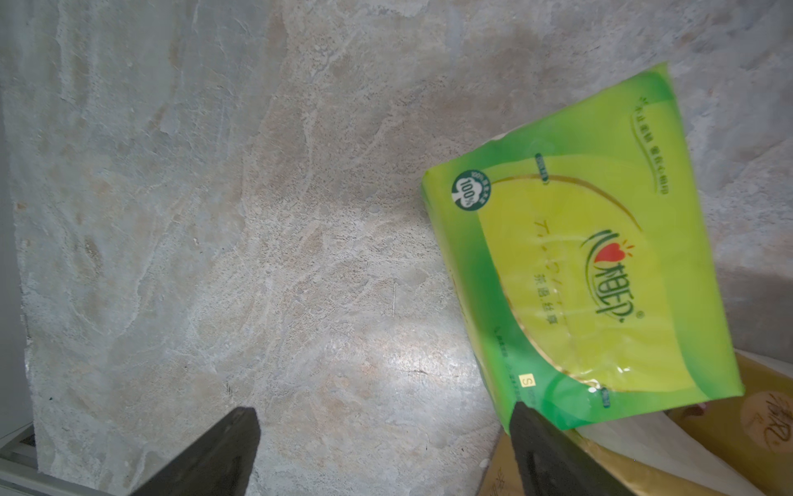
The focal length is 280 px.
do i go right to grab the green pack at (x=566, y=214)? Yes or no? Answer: yes
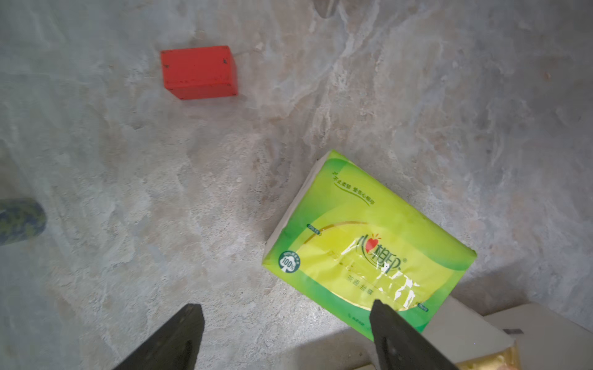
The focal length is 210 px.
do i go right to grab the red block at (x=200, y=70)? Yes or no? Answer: no
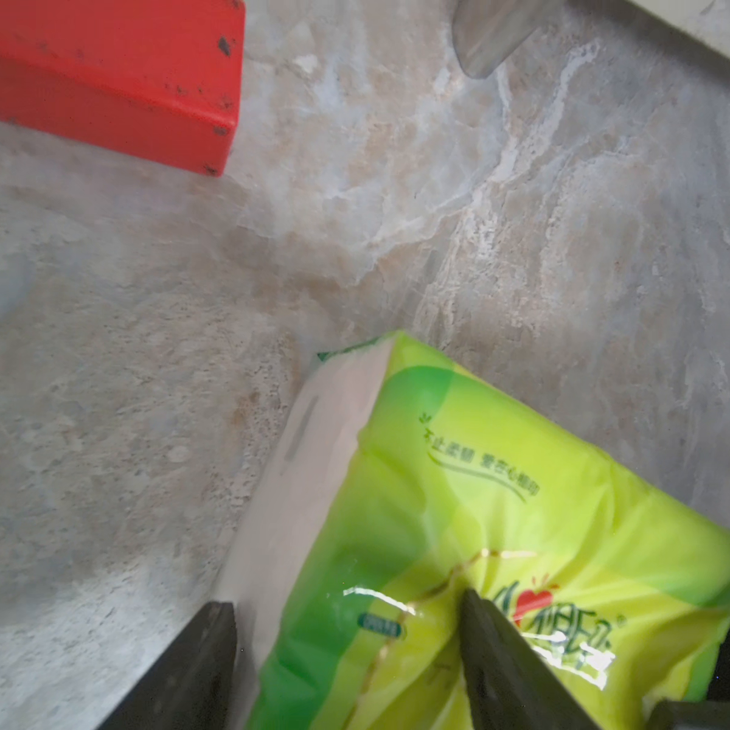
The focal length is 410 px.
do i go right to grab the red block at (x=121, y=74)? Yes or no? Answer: no
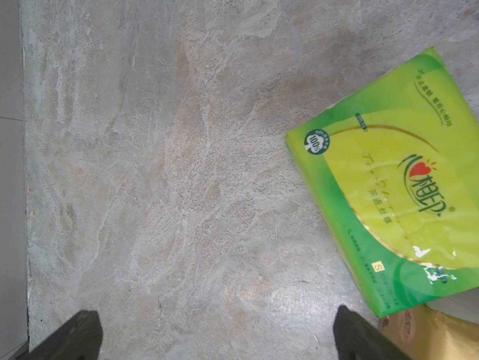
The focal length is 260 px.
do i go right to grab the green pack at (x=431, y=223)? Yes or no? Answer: yes
